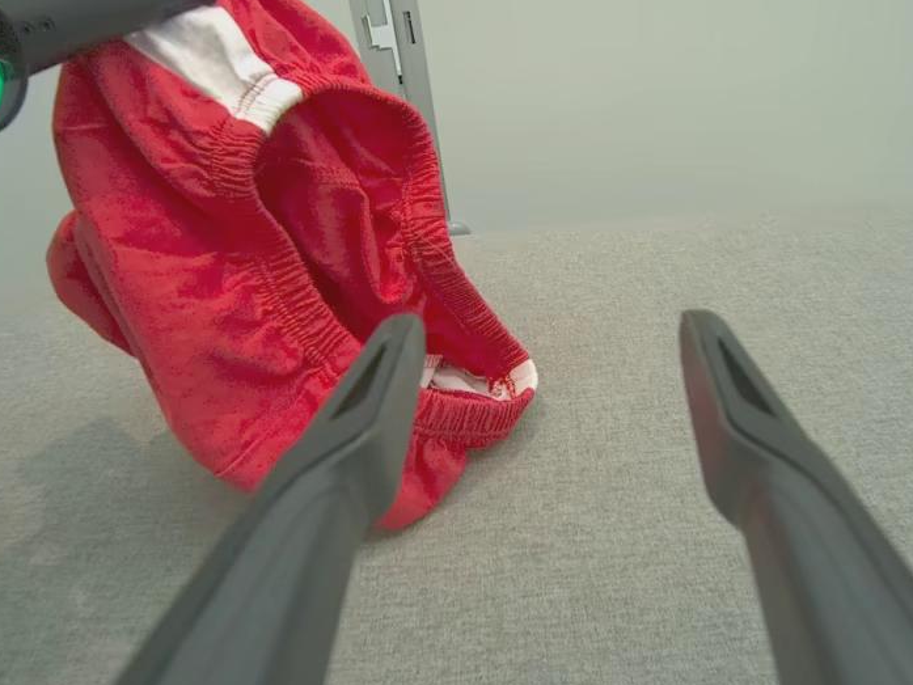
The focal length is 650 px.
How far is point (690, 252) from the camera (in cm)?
44.3
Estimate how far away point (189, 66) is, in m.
0.228
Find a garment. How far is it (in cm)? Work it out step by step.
Location: (250, 235)
Endpoints: (148, 380), (423, 122)
Apparent span = sqrt((423 - 148)**2 + (380 - 122)**2) = 377 px
Physical span ~ 13.7 cm
Depth = focal length * physical span / apparent span = 650 * 13.7 / 377 = 23.6 cm
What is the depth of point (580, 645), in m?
0.214
